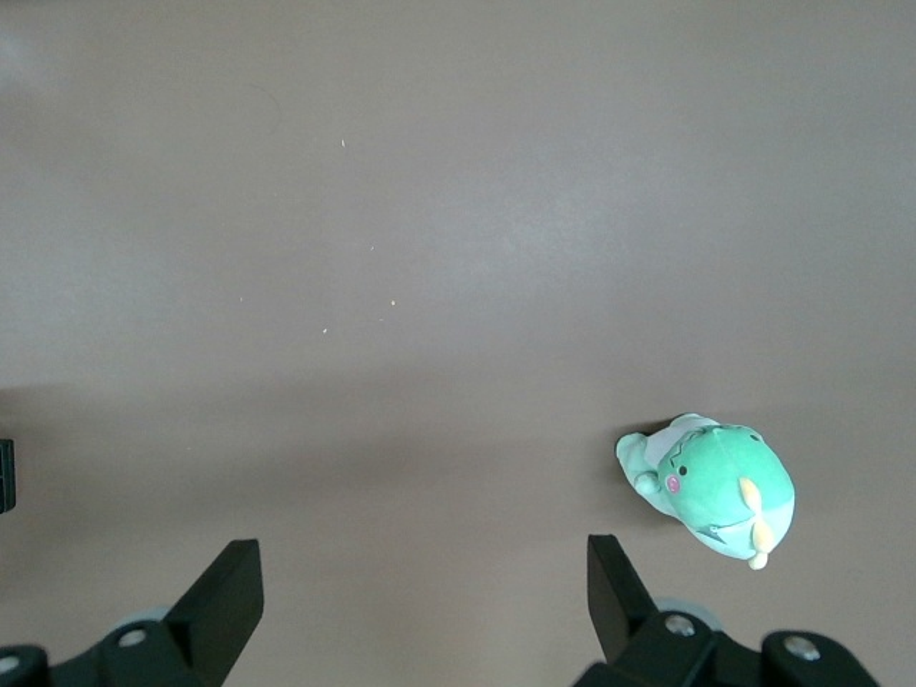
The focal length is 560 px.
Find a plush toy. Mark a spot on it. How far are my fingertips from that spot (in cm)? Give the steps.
Where the fingertips would meet: at (424, 547), depth ≈ 16.4 cm
Plush toy: at (707, 473), depth ≈ 45.3 cm
Forward = object depth - fingertip depth = 45.3 - 16.4 = 28.9 cm
Right of the fingertips ≈ 21.3 cm
Down from the fingertips ≈ 4.5 cm
Distance = sqrt(forward^2 + right^2 + down^2) = sqrt(28.9^2 + 21.3^2 + 4.5^2) = 36.2 cm
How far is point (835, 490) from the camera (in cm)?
62.7
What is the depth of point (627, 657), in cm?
9.8
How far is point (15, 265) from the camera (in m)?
0.60
